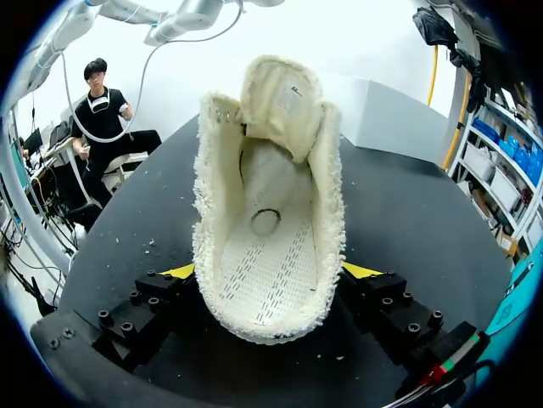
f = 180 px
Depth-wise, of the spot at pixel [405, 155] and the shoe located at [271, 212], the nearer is the shoe located at [271, 212].
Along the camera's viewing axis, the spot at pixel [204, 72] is 111.8 cm out.
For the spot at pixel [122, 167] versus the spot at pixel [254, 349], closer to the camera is the spot at pixel [254, 349].
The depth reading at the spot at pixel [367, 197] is 19.3 cm.
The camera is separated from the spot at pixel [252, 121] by 15.1 cm.
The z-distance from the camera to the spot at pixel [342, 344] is 7.8 cm.
